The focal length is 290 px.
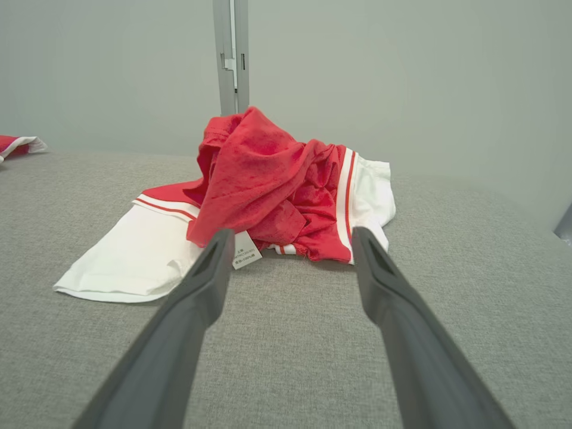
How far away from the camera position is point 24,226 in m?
0.30

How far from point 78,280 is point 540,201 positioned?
1096mm

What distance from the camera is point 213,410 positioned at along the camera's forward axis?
0.18 m

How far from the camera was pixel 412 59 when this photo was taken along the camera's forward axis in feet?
2.22

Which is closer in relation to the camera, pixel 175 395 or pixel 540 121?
pixel 175 395

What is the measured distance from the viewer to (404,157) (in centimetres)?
80.3

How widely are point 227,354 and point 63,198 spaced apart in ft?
0.97

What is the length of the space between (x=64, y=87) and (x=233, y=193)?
83.8 cm

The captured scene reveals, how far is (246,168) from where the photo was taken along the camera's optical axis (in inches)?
8.79

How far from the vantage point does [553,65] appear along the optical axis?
65.5cm

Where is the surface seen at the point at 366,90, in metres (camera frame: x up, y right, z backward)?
(0.303, 0.197, -0.721)

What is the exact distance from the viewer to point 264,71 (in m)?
0.72

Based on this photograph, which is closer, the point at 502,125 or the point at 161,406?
the point at 161,406

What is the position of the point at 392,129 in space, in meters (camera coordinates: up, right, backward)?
(0.220, 0.276, -0.764)

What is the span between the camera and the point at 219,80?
731 mm

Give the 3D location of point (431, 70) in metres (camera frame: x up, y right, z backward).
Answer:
(0.339, 0.343, -0.687)

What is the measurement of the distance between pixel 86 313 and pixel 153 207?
5.14 inches

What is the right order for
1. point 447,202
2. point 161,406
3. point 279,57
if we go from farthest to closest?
point 279,57, point 447,202, point 161,406

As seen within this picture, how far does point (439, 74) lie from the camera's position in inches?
27.13

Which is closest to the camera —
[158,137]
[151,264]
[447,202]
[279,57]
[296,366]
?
[296,366]

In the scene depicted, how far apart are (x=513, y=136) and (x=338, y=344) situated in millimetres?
820

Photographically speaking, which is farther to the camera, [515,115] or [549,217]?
[549,217]

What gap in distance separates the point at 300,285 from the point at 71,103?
0.88m
